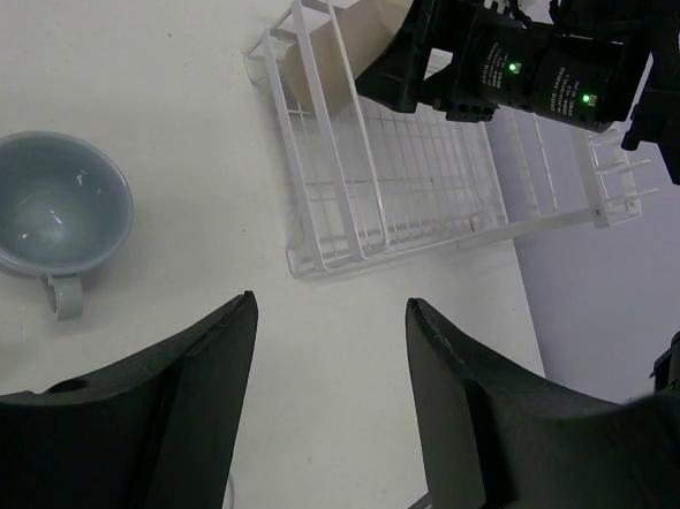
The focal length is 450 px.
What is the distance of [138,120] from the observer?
1.335 feet

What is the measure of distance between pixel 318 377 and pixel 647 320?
0.59 meters

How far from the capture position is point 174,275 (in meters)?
0.40

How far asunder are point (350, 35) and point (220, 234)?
0.725 feet

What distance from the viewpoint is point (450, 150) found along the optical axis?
749mm

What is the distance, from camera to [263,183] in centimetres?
48.4

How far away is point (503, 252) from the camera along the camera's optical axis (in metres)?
0.81

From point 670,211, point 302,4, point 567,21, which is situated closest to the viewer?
point 567,21

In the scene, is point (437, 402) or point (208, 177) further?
point (208, 177)

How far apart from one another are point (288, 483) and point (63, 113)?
385 mm

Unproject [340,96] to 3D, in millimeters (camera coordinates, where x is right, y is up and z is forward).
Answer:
(1, 162, 459)

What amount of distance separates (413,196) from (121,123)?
398 millimetres

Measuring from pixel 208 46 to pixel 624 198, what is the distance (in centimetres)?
55.0

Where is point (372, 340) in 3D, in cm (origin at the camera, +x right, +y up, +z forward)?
(4.0, -10.4, 54.6)

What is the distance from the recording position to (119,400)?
66 millimetres

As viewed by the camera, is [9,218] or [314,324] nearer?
[9,218]

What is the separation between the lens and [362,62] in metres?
0.42

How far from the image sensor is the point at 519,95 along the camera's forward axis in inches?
12.66

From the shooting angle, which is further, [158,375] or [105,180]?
[105,180]

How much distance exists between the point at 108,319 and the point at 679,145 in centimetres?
41.7

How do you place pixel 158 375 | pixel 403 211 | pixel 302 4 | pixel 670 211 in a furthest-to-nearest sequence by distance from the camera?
1. pixel 670 211
2. pixel 403 211
3. pixel 302 4
4. pixel 158 375

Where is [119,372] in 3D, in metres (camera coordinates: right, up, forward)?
(-0.041, -0.022, 0.084)

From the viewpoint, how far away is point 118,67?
0.40 metres
